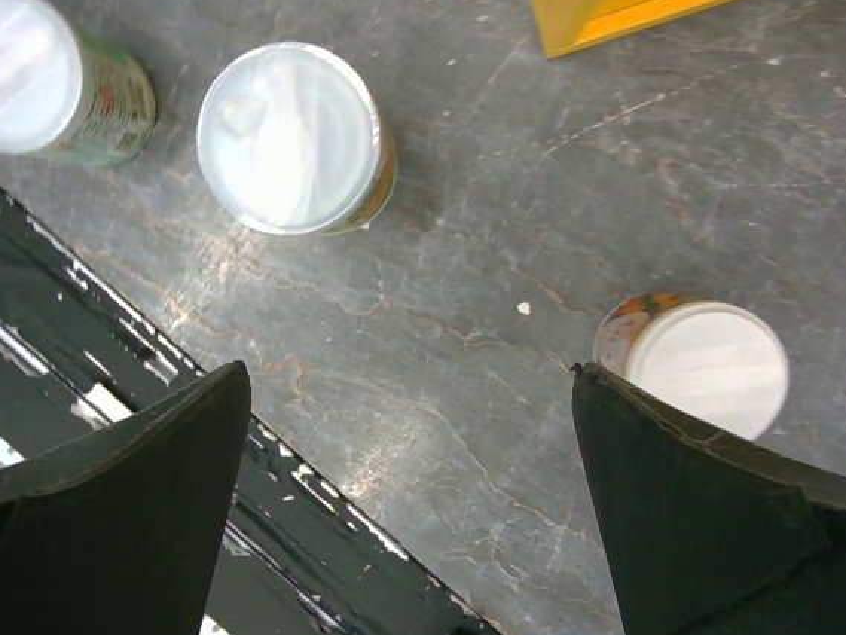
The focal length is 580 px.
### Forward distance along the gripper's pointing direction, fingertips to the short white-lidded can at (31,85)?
154 millimeters

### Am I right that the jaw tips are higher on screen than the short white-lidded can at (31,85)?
No

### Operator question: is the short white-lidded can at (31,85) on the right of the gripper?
No

